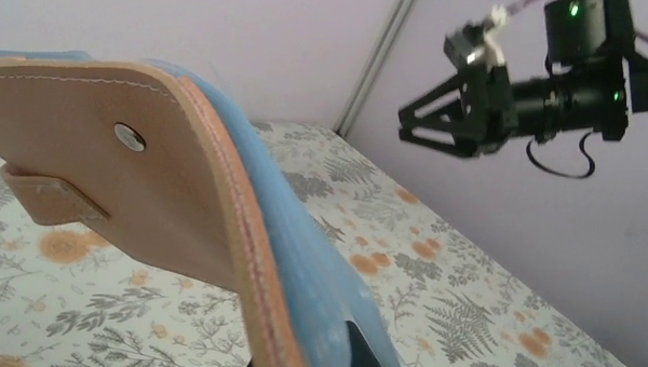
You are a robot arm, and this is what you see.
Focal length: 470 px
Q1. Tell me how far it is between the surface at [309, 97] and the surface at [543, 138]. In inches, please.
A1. About 22.9in.

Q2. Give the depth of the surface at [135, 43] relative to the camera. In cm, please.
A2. 64.8cm, roughly.

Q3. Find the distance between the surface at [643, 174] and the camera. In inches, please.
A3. Depth: 28.8in.

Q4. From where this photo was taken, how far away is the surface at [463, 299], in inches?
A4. The depth is 26.2in.

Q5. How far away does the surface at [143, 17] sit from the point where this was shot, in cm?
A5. 63.2cm, roughly.

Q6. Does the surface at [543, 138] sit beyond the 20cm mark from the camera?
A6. Yes.

